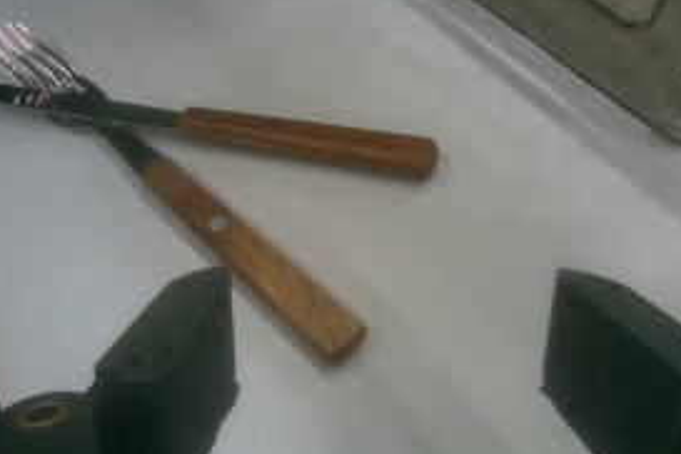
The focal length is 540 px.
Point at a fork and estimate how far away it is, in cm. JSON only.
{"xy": [300, 300], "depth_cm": 16.8}
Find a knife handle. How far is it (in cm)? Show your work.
Position in the image: (397, 155)
Edge pixels: (177, 124), (434, 160)
Span in pixels = sqrt((434 - 177)^2 + (160 - 124)^2) = 260 px
True span: about 9.7 cm
Depth = focal length * true span / span in pixels = 540 * 9.7 / 260 = 20.1 cm
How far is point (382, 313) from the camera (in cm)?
17.6
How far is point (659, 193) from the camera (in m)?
0.19
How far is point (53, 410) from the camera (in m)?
0.07
